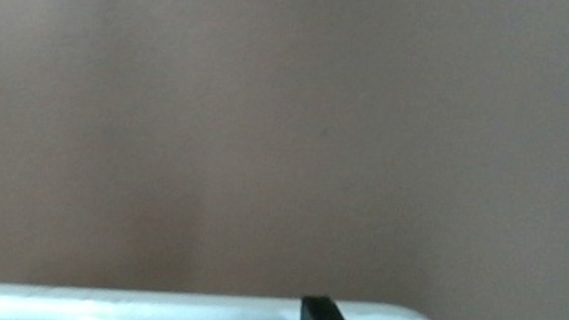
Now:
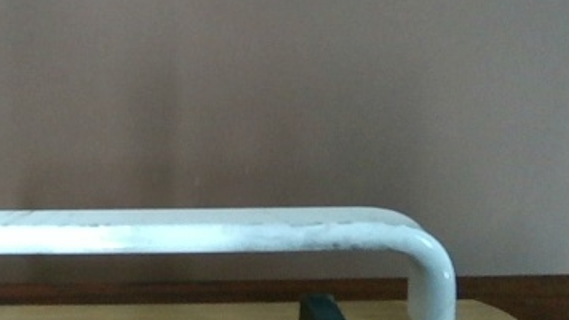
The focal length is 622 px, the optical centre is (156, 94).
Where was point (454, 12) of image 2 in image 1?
[459, 208]
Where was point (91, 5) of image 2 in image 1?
[106, 184]
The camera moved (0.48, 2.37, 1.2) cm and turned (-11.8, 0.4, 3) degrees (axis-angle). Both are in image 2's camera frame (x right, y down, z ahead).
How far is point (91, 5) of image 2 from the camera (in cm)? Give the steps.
Match in image 1: (106, 184)
Lens distortion: small
Without the rotation = (106, 184) rotated by (11.8, -0.4, -3) degrees = (103, 58)
Shift in y = 58 - 5 = 53 px
Pixels from centre = 58 - 94 = -36 px
Depth = (focal length · move down - pixels from centre · move ahead) / shift = (622 · 2.37 - (-36) · 1.2) / 53 = (1474.14 - (-43.2)) / 53 = 1517.34 / 53 = 28.6 cm
